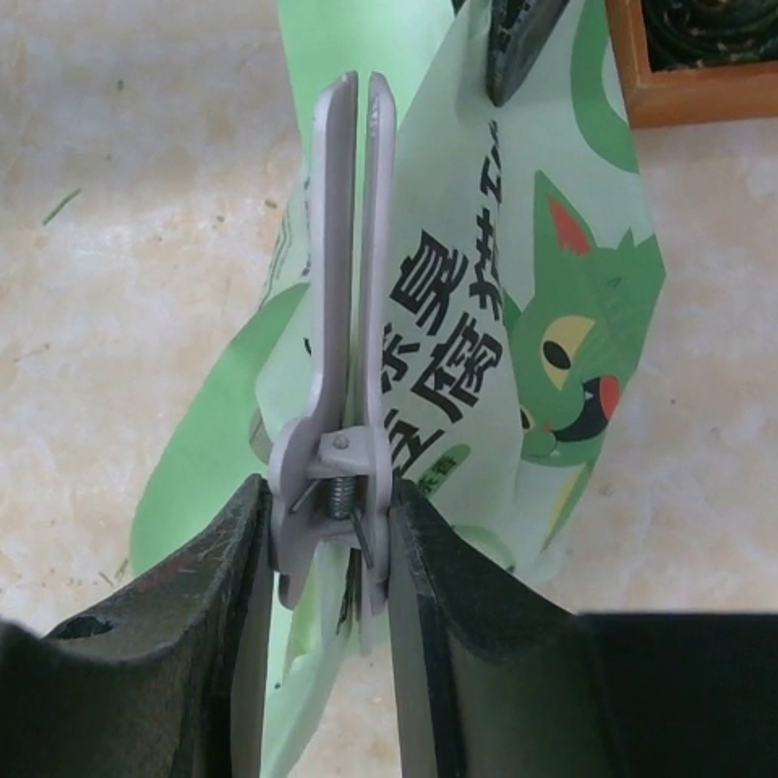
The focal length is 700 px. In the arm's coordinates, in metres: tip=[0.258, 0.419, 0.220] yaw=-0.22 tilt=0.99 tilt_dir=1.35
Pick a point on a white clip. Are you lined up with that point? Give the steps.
White clip: at (329, 477)
Where the gripper would land if it went straight down: (338, 490)
Offset right in the picture ≈ -0.003 m
Offset up in the picture ≈ 0.002 m
Picture right, in the arm's axes = (cos(yaw), sin(yaw)) = (cos(-0.22), sin(-0.22)) = (0.976, -0.218)
Picture up, in the arm's axes = (-sin(yaw), cos(yaw)) = (0.218, 0.976)
Move = offset right * picture right + offset up * picture up = -0.003 * (0.976, -0.218) + 0.002 * (0.218, 0.976) = (-0.002, 0.003) m
Target = tip + move = (0.258, 0.419) + (-0.002, 0.003) = (0.256, 0.422) m
Distance to move = sqrt((-0.002)^2 + 0.003^2) = 0.004 m
Lined up (within 0.02 m)? 0.004 < 0.02, so yes
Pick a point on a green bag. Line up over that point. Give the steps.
Green bag: at (525, 260)
Where the gripper would land if it went straight down: (338, 490)
Offset right in the picture ≈ 0.054 m
Offset up in the picture ≈ 0.067 m
Picture right, in the arm's axes = (cos(yaw), sin(yaw)) = (cos(-0.22), sin(-0.22)) = (0.976, -0.218)
Picture up, in the arm's axes = (-sin(yaw), cos(yaw)) = (0.218, 0.976)
Move = offset right * picture right + offset up * picture up = 0.054 * (0.976, -0.218) + 0.067 * (0.218, 0.976) = (0.067, 0.054) m
Target = tip + move = (0.258, 0.419) + (0.067, 0.054) = (0.325, 0.473) m
Distance to move = sqrt(0.067^2 + 0.054^2) = 0.086 m
Already lined up (within 0.02 m)? 0.086 >= 0.02, so no
